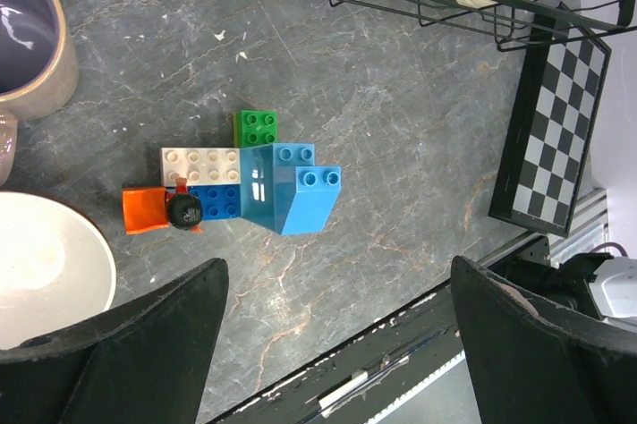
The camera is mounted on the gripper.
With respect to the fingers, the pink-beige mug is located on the left.
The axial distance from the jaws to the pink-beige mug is 7.4 in.
